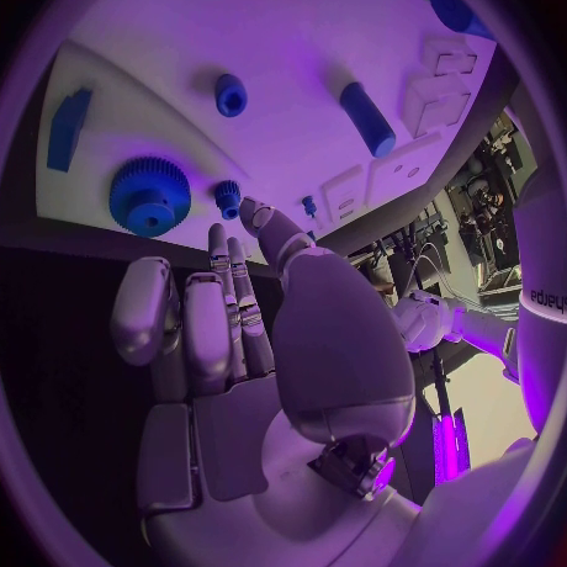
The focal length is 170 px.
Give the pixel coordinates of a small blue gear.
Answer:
(227, 197)

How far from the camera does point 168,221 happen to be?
10.0cm

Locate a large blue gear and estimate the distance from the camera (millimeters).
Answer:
[149, 197], 79 millimeters

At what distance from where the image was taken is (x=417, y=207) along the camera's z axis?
40.3 cm

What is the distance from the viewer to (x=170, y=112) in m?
0.057

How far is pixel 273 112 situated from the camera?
0.259ft

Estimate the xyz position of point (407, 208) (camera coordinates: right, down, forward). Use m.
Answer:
(0.354, -0.167, 0.382)

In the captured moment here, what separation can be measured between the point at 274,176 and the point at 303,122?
51mm

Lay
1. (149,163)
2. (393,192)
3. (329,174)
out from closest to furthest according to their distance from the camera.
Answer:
(149,163), (329,174), (393,192)

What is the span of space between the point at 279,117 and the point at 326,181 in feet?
0.332

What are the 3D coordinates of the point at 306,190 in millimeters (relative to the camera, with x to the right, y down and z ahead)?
(26, -83, 175)

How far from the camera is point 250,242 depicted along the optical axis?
23.3 centimetres

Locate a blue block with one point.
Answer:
(68, 125)

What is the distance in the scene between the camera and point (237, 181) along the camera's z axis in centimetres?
12.7

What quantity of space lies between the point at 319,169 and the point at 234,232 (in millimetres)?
114

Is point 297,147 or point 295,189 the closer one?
point 297,147

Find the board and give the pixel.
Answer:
(295, 47)

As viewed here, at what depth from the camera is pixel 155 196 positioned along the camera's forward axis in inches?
3.22

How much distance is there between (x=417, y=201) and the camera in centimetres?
35.4

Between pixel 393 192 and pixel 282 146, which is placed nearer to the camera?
pixel 282 146

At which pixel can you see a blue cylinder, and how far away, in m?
(367,118), 0.066 m

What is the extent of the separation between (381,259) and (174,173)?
1.733 meters
